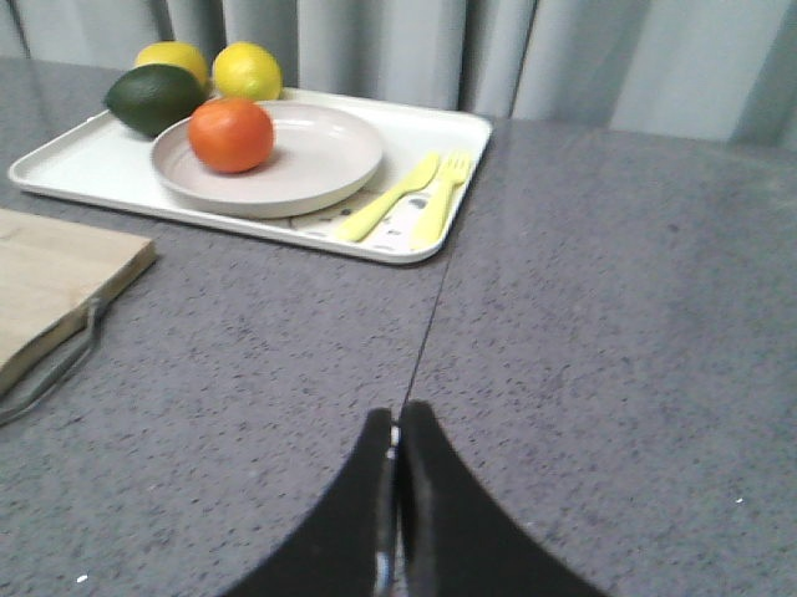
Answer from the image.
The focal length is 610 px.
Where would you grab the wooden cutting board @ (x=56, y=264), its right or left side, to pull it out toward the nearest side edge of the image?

left

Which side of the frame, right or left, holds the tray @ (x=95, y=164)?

left

